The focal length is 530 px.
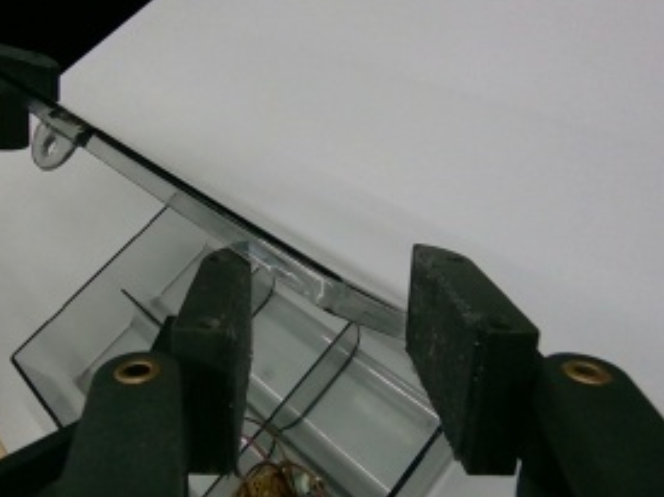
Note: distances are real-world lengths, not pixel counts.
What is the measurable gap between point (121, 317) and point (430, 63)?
0.26 m

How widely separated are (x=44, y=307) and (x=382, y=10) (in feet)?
1.08

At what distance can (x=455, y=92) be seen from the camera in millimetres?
343

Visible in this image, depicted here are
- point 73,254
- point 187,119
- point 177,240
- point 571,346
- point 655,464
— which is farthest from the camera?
point 187,119

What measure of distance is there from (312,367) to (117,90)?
34.4 centimetres

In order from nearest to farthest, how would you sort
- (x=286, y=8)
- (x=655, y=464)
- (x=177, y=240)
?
(x=655, y=464) → (x=177, y=240) → (x=286, y=8)

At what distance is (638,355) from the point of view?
8.93 inches

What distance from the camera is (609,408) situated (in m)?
0.07

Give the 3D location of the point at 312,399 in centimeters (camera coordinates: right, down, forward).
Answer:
(-0.9, 6.9, 24.0)

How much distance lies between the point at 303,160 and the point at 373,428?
7.04 inches

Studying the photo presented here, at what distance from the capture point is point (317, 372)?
0.23m

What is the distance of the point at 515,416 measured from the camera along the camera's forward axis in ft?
0.25

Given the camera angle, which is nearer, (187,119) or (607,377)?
(607,377)

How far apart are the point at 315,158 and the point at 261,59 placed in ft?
0.43

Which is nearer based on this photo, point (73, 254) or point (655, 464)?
point (655, 464)

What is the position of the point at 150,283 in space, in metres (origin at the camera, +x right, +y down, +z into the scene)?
(-0.104, 0.020, 0.291)

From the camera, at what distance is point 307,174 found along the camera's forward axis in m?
0.33

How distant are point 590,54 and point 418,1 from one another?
13.8 centimetres

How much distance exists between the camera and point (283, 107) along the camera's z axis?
1.237 ft

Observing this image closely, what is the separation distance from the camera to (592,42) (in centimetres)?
34.0

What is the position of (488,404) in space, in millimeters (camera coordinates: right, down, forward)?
(22, 22, 74)

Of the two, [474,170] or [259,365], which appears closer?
[259,365]

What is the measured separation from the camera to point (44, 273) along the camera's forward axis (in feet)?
1.11
